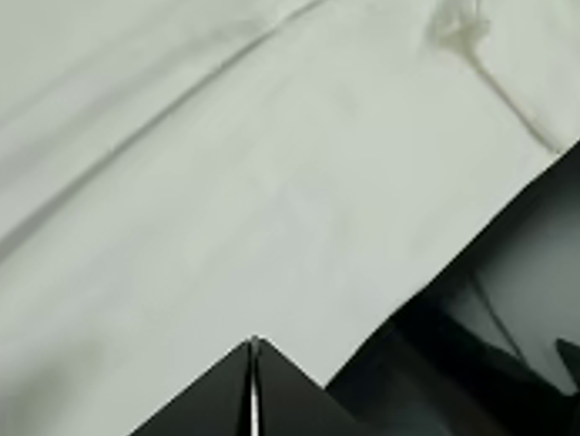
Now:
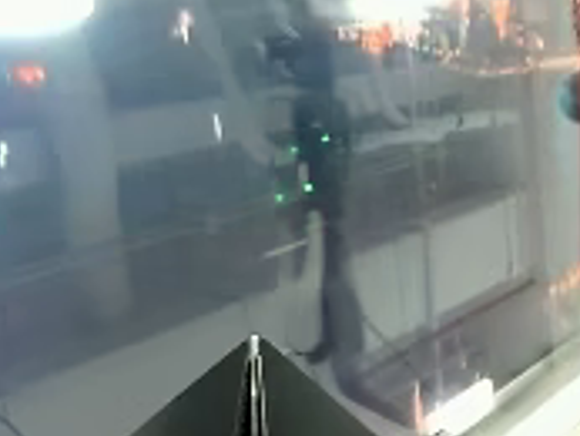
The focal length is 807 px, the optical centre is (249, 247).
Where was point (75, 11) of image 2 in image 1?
out of view
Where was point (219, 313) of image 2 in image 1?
out of view
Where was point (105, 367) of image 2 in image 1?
out of view
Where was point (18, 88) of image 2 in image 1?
out of view
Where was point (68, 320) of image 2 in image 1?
out of view
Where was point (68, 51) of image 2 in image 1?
out of view
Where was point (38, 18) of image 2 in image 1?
out of view
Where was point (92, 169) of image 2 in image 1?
out of view
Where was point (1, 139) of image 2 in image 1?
out of view
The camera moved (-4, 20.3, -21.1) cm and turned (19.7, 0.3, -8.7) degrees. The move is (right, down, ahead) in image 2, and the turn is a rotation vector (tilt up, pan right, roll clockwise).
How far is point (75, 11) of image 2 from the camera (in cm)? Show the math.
Same point in image 1: out of view, so can't triangulate
Depth: about 35.3 cm
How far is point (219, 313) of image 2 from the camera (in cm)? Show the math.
Same point in image 1: out of view, so can't triangulate
Depth: about 42.4 cm
